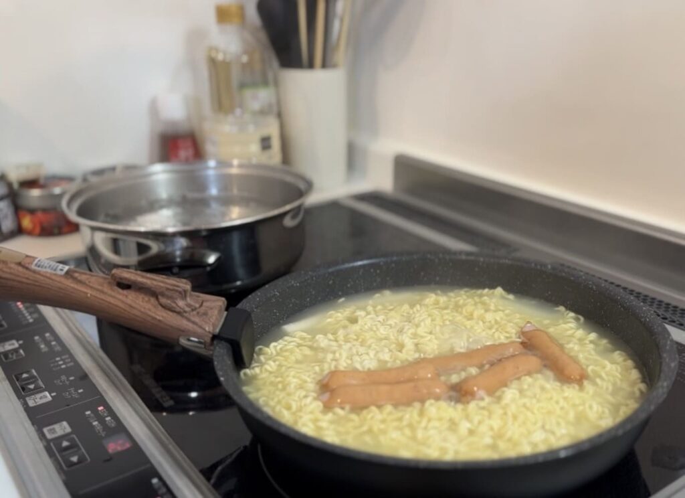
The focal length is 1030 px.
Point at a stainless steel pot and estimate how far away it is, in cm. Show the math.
Location: (194, 221)
Opposite edges: (66, 213), (303, 225)
Size in the image = √((303 - 66)² + (225 - 213)²) = 237 px
True size ≈ 20.8 cm
Depth = focal length · true size / size in the image = 1030 · 20.8 / 237 = 90.4 cm
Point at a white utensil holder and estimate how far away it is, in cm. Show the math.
Location: (315, 124)
Opposite edges: (307, 69), (324, 189)
Size in the image = √((324 - 307)² + (189 - 69)²) = 121 px
True size ≈ 13.5 cm
Depth = focal length · true size / size in the image = 1030 · 13.5 / 121 = 114.9 cm
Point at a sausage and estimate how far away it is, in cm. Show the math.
Location: (384, 393)
Opposite edges: (320, 398), (449, 388)
Size in the image = √((449 - 320)² + (398 - 388)²) = 129 px
True size ≈ 8.9 cm
Depth = focal length · true size / size in the image = 1030 · 8.9 / 129 = 71.1 cm
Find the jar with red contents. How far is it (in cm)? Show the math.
Location: (43, 206)
Opposite edges: (43, 178), (45, 235)
Size in the image = √((45 - 43)² + (235 - 178)²) = 57 px
True size ≈ 5.7 cm
Depth = focal length · true size / size in the image = 1030 · 5.7 / 57 = 103.0 cm
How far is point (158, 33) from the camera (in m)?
1.13
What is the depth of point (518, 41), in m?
0.98
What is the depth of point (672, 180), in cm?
88.0
